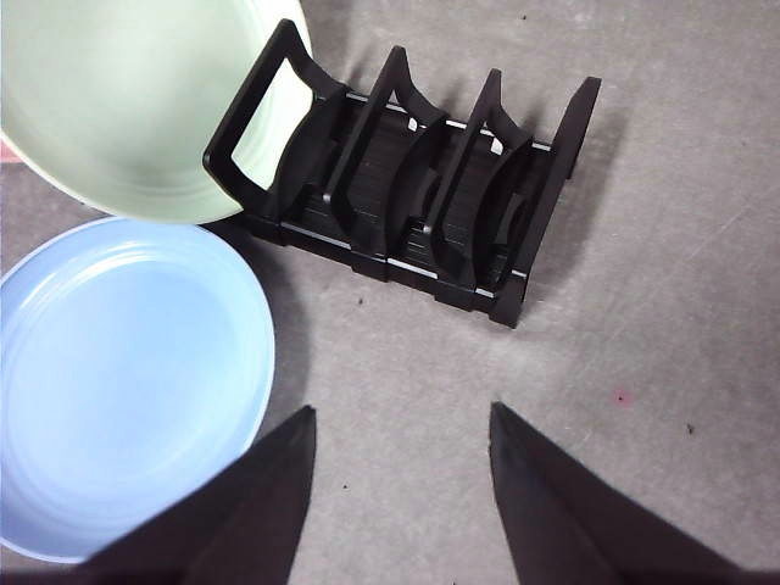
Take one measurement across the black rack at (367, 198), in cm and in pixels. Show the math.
Physical size ≈ 18.0 cm
Opposite edges: (240, 90), (555, 203)
Size in the image = √((555 − 240)² + (203 − 90)²) = 335 px
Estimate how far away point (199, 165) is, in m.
0.337
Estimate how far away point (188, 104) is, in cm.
33.8
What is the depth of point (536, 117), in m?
0.367
